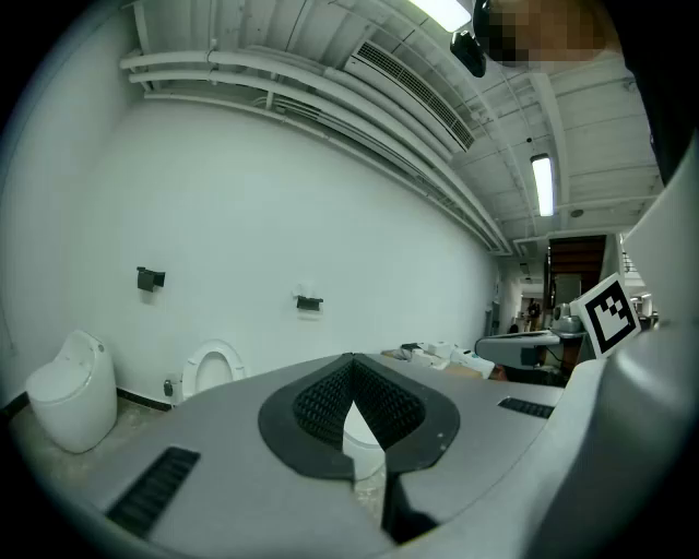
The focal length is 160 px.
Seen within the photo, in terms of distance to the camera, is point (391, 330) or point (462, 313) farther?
point (462, 313)

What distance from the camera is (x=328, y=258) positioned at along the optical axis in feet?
4.358

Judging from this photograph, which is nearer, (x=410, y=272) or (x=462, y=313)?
(x=410, y=272)

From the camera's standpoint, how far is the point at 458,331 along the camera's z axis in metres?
2.430

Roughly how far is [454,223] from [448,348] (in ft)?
6.579

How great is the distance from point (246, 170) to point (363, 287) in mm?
1372

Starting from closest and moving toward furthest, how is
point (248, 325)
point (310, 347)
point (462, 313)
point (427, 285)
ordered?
1. point (248, 325)
2. point (310, 347)
3. point (427, 285)
4. point (462, 313)

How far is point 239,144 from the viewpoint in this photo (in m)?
0.952

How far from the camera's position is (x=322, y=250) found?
130.7 cm

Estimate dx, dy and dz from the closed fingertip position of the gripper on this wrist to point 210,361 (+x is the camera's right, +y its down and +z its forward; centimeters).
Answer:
(-78.4, 41.2, 57.7)

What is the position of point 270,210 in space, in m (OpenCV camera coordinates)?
(-0.597, -0.505, 1.103)

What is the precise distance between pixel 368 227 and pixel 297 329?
110.3 centimetres

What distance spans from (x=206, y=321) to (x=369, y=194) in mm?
1752

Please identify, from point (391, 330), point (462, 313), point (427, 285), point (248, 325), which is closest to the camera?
point (248, 325)

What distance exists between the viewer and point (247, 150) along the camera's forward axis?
98.9 centimetres

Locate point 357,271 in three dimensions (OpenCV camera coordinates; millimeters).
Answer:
(62, -60, 1462)

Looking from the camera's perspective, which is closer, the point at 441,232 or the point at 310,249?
the point at 310,249

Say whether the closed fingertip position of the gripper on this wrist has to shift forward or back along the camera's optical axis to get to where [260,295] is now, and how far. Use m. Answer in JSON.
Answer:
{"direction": "forward", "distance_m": 0.960}

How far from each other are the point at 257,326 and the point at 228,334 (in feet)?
0.681

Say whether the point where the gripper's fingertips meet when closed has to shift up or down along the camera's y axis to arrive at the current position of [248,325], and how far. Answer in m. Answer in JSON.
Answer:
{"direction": "down", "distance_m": 0.283}

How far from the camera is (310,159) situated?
1252 millimetres

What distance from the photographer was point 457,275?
7.852 feet

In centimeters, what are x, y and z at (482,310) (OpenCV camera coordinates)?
(291.0, 72.6, 305.1)

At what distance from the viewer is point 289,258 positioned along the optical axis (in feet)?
3.862

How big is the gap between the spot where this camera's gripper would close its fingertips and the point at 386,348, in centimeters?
169.7

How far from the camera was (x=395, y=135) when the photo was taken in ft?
4.078

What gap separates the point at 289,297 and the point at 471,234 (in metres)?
3.421
